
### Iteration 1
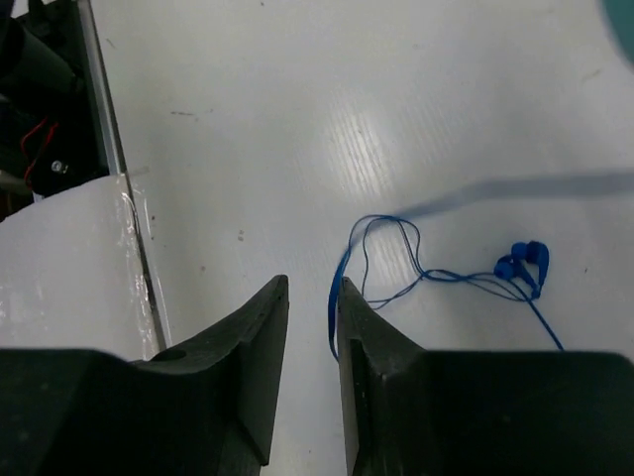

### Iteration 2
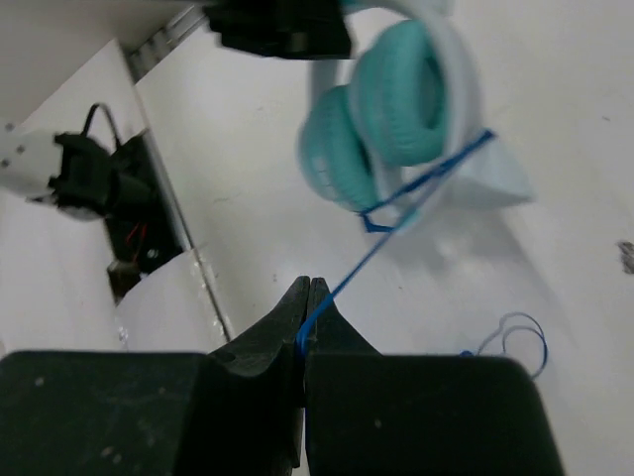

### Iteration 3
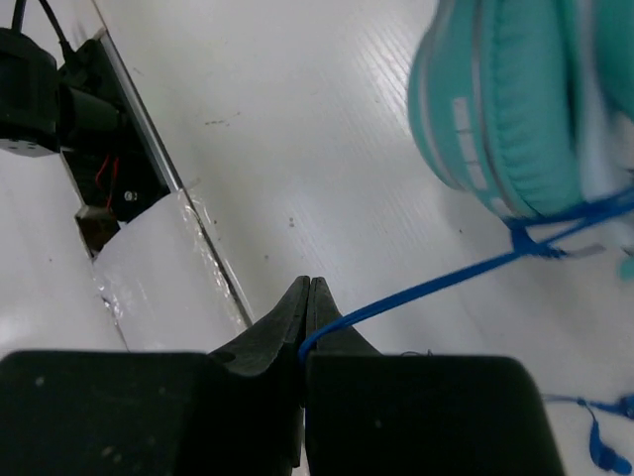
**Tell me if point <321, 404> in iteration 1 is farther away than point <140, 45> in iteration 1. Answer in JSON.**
{"value": false}

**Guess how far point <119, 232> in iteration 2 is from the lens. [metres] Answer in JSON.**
{"value_m": 0.545}

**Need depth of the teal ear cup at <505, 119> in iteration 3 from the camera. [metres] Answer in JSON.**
{"value_m": 0.110}

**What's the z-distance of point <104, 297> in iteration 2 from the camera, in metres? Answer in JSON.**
{"value_m": 0.544}

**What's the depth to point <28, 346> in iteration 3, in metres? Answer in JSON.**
{"value_m": 0.475}

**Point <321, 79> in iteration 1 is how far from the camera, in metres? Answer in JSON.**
{"value_m": 0.329}

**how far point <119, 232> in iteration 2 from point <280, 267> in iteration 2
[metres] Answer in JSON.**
{"value_m": 0.261}

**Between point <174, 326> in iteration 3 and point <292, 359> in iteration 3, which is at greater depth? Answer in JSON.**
{"value": "point <174, 326> in iteration 3"}

